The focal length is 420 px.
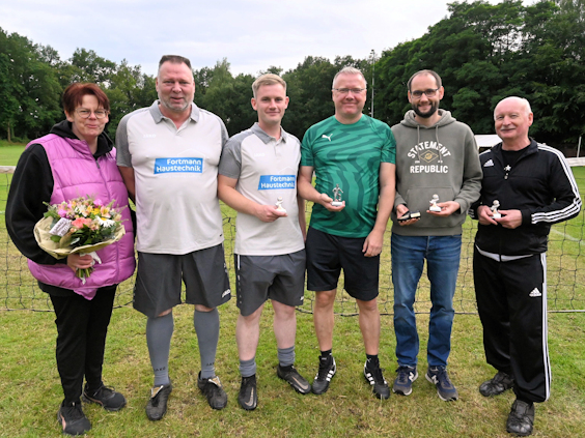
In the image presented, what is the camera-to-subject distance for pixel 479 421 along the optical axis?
291cm

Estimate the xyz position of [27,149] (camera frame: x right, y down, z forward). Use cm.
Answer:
(-164, -43, 259)

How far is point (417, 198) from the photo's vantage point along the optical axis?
121 inches

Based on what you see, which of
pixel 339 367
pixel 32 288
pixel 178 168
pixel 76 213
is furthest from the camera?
pixel 32 288

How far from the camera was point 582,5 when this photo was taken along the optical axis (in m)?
35.5

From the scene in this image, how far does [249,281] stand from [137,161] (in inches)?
45.4

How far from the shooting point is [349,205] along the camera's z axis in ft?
10.0

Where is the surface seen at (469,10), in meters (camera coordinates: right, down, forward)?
(15.83, -18.66, 36.98)

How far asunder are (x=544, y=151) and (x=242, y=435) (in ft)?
9.35

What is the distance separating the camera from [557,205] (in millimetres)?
2807

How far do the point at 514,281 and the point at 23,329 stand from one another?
15.1 ft

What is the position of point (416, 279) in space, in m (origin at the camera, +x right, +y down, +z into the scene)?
(0.96, 0.47, 3.23)

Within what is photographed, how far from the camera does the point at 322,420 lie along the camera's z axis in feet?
9.69

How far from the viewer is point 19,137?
57.2m

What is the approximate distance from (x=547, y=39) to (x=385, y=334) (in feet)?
129

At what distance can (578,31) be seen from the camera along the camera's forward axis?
33495 millimetres

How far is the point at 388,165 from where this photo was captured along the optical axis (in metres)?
3.07

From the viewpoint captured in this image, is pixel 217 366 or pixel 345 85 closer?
pixel 345 85

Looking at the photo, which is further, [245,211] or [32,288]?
[32,288]

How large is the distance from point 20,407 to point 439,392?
10.2 feet

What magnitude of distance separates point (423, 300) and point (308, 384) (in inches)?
98.9

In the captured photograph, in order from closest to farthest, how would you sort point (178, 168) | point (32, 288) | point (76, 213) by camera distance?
point (76, 213)
point (178, 168)
point (32, 288)
